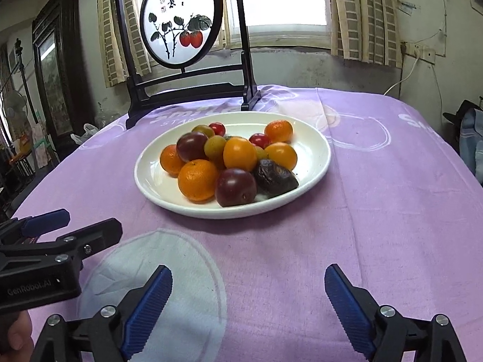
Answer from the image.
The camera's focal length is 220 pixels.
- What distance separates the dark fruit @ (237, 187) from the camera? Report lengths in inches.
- approximately 7.0 inches
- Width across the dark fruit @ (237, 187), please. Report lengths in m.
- approximately 0.035 metres
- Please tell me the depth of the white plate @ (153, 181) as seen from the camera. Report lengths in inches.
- approximately 10.0 inches
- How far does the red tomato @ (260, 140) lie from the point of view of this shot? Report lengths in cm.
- approximately 27.5 centimetres
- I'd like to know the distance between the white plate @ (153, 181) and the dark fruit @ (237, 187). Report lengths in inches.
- approximately 5.3 inches
